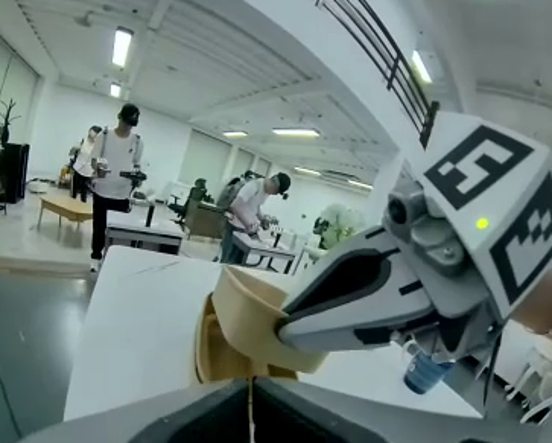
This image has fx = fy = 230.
the point at (213, 265) depth value:
0.599 m
distance from camera to the container @ (230, 328):
0.154 m
the point at (168, 337) depth:
0.272 m
closer one (the point at (291, 326), the point at (330, 232)):
The point at (291, 326)
the point at (207, 154) depth estimate:
5.340 m
